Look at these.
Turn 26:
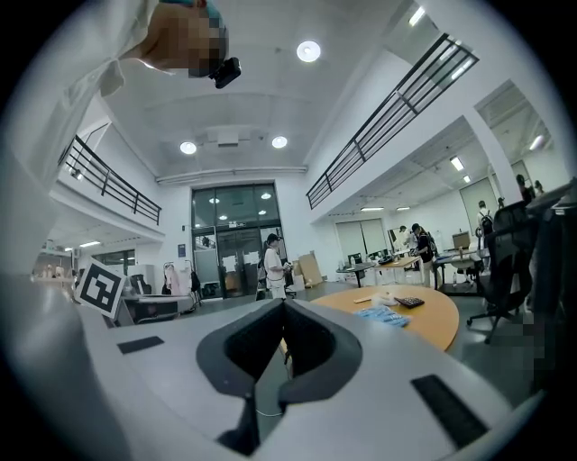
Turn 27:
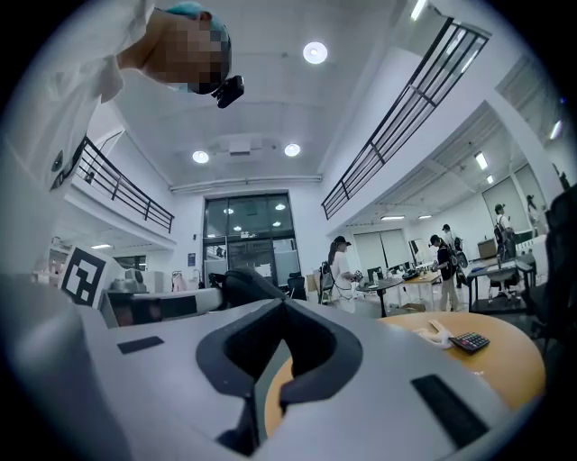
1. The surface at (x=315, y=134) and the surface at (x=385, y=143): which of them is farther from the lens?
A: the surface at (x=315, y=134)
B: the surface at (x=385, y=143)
A: the surface at (x=315, y=134)
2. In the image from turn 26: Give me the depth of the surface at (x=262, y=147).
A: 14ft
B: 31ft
A: 14ft
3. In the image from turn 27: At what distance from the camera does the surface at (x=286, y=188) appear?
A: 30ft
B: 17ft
B: 17ft
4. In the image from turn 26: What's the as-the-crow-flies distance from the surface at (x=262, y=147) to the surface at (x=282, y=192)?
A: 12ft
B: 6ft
B: 6ft
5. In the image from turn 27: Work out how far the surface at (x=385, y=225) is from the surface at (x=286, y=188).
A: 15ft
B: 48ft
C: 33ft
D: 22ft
A: 15ft
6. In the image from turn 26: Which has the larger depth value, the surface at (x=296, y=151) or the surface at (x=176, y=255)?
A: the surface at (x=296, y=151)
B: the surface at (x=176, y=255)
A: the surface at (x=296, y=151)
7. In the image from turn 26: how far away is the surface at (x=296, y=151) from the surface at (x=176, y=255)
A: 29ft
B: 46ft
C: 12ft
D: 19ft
D: 19ft
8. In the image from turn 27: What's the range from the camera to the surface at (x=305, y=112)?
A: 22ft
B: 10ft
B: 10ft
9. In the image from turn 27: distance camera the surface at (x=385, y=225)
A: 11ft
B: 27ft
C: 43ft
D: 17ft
D: 17ft
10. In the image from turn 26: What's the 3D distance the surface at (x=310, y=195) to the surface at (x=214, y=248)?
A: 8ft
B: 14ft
B: 14ft
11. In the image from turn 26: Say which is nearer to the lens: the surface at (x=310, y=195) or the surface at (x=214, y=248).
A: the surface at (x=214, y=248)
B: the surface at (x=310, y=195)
A: the surface at (x=214, y=248)
